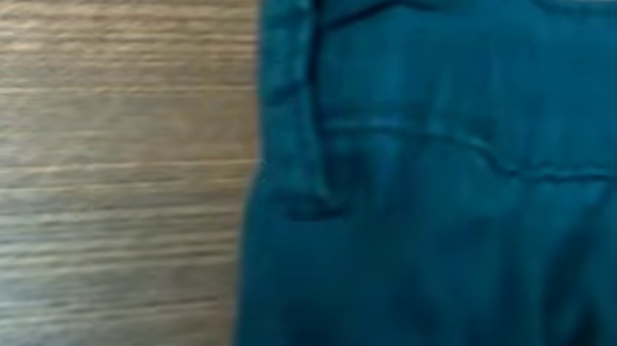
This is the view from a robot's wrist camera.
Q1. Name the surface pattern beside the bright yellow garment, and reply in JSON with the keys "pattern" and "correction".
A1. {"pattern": "wood grain", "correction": "the garment is teal blue, not bright yellow"}

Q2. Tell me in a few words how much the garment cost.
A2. Can't tell from the photo.

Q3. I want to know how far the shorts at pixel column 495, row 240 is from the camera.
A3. approximately 0.126 meters

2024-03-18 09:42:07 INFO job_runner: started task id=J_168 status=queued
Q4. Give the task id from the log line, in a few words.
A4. J_168

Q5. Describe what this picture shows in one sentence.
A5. A blurry close-up shows part of a teal-blue garment with a stitched waistband and a belt loop, lying on a brownish wood-grain surface.

